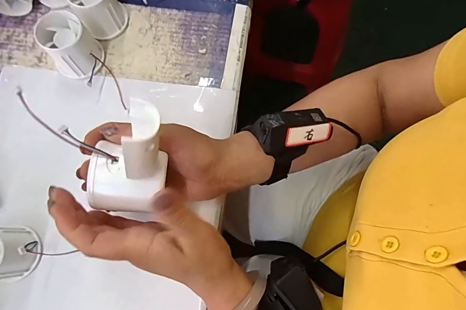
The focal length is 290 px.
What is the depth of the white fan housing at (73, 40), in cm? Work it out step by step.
Opposite edges: (41, 16), (90, 73)
Actual size: about 8.7 cm
Size in the image = sqrt((90 - 41)^2 + (73 - 16)^2) = 75 px
Distance from the camera = focal length * actual size / size in the image = 290 * 8.7 / 75 = 33.6 cm
